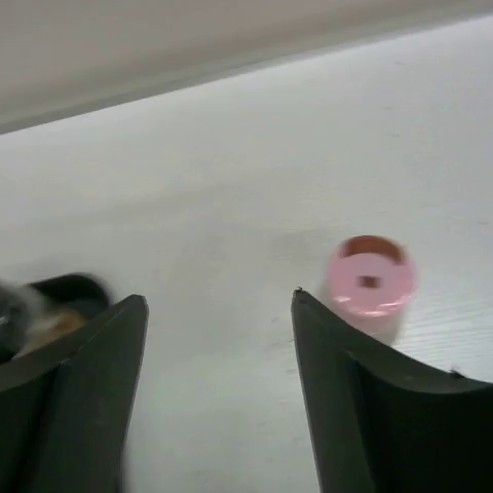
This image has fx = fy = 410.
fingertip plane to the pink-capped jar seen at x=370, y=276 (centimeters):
4.3
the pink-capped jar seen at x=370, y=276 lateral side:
right
